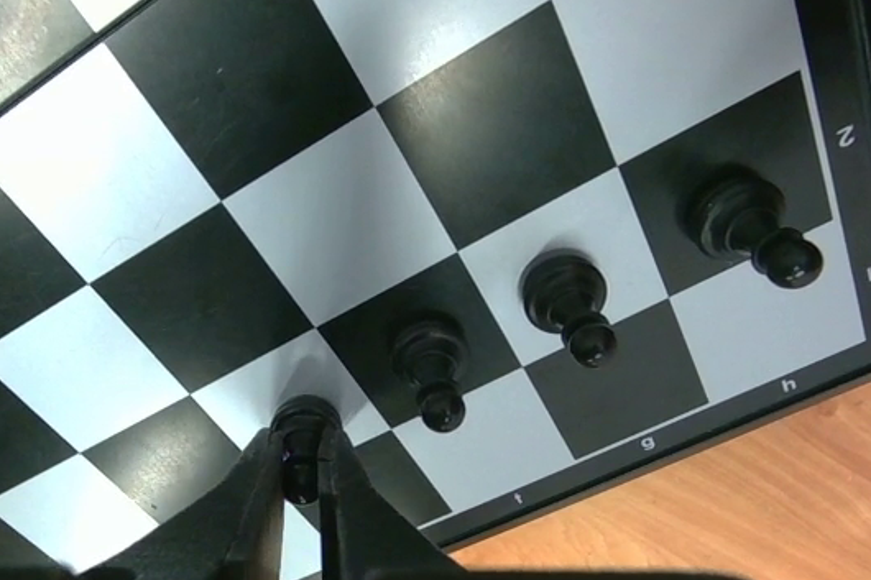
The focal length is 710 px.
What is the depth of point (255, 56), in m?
0.113
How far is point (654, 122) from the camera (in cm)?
12.0
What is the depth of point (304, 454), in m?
0.143
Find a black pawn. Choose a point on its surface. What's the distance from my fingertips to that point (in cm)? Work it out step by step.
Where the fingertips would meet: at (303, 447), depth ≈ 14.9 cm
Black pawn: at (562, 283), depth ≈ 13.1 cm
Forward = object depth - fingertip depth = 13.1 - 14.9 = -1.8 cm
Right of the fingertips ≈ 4.9 cm
Down from the fingertips ≈ -3.3 cm
Total distance = √(forward² + right² + down²) = √((-1.8)² + 4.9² + (-3.3)²) = 6.2 cm
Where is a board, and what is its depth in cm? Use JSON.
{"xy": [127, 181], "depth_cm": 12.4}
